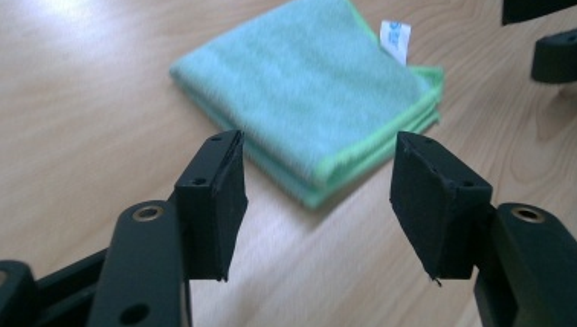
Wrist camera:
### Please tell me the depth of the spot at pixel (43,216) as seen from the camera. Report lengths in millimetres.
Close to 154 mm.

### Assess if the spot at pixel (510,12) is at a larger distance from the camera than the spot at pixel (37,255).
yes

### Could you estimate how far the spot at pixel (269,249) is from the camera? Report lengths in millimetres.
That's 152 mm.

